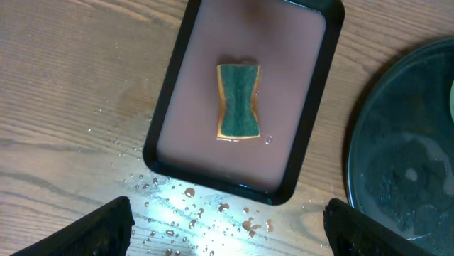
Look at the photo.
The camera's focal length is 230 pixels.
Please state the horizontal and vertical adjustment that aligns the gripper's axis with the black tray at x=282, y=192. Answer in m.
Move 0.074 m to the right and 0.145 m down.
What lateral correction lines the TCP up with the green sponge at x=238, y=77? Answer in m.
0.012 m to the right, approximately.
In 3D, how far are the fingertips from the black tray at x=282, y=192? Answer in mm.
roughly 238 mm
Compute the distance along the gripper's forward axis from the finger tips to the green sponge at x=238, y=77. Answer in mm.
Something like 212 mm.
